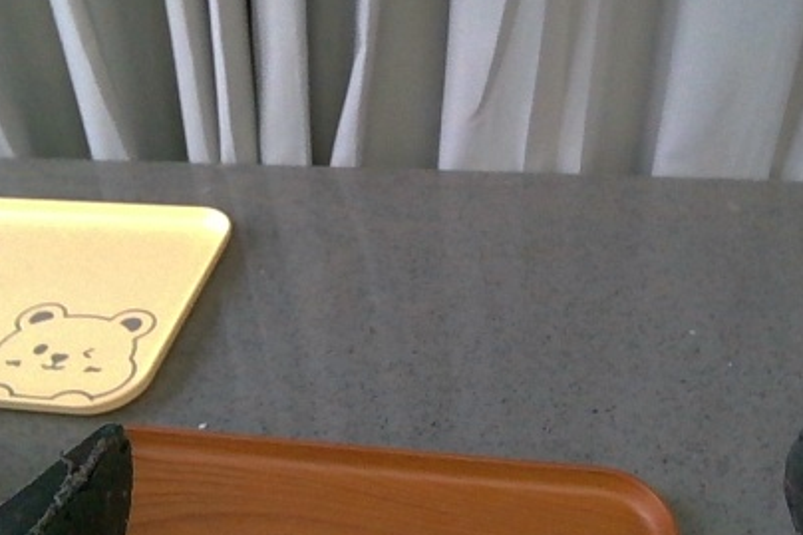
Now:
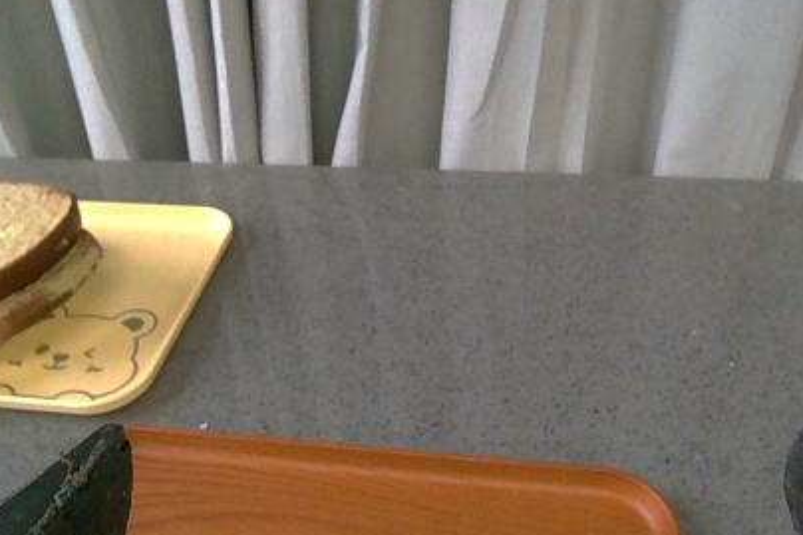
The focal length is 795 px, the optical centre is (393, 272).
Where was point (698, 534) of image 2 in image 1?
[696, 533]
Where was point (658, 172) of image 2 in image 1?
[657, 172]
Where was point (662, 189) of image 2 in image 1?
[661, 190]
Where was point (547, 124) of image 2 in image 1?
[546, 124]
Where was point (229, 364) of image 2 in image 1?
[228, 365]
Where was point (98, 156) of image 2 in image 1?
[97, 156]
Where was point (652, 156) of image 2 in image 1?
[651, 156]
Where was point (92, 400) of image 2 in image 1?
[90, 400]
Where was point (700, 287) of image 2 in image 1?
[698, 287]
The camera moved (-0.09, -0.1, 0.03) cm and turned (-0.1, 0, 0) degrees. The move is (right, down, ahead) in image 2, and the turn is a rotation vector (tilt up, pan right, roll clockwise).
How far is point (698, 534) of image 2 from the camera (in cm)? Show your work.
In image 1: (696, 533)
Lens distortion: small
Corrected for the turn = (696, 533) rotated by (0.1, 0, 0) degrees = (696, 531)
Parallax in y = 531 - 534 = -3 px, too small to triangulate
Estimated depth ≈ 37.8 cm
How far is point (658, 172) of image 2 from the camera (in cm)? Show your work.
In image 1: (657, 172)
Lens distortion: small
Corrected for the turn = (657, 172) rotated by (0.1, 0, 0) degrees = (657, 171)
Parallax in x = 657 - 658 = -1 px, too small to triangulate
Estimated depth ≈ 67.7 cm
